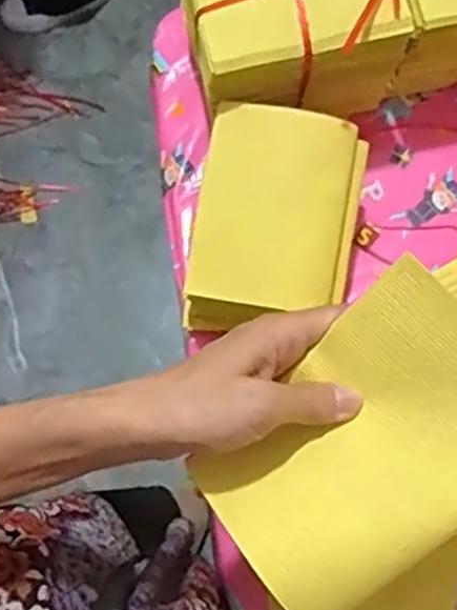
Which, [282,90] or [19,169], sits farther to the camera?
[19,169]

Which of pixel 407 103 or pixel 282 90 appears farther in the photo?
pixel 407 103

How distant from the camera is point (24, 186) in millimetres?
1509

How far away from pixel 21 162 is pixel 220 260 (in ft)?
3.403

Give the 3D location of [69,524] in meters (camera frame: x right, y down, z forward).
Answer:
(-0.115, 0.160, 0.547)

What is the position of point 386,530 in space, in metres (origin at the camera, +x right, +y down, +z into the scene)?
(0.076, 0.109, 0.350)

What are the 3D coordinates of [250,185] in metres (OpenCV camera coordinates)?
(0.018, -0.096, 0.593)

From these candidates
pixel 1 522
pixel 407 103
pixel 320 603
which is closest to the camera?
pixel 320 603

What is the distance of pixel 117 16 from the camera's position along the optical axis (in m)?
1.606

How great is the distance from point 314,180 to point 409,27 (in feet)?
0.458

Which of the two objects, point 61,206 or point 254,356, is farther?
point 61,206

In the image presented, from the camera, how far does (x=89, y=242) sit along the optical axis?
4.874ft

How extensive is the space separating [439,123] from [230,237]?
0.260 meters

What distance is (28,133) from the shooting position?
1.531 metres

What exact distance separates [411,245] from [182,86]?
0.866 feet

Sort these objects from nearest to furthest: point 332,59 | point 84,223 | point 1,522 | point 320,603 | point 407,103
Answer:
point 320,603 → point 1,522 → point 332,59 → point 407,103 → point 84,223

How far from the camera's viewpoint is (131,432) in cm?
34.1

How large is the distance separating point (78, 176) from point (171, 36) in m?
0.825

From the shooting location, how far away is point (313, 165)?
0.585 metres

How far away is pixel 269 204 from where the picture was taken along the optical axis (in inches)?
23.29

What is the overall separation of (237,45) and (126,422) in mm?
341

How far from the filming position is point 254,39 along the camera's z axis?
56.6cm

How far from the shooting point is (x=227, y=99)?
23.81 inches
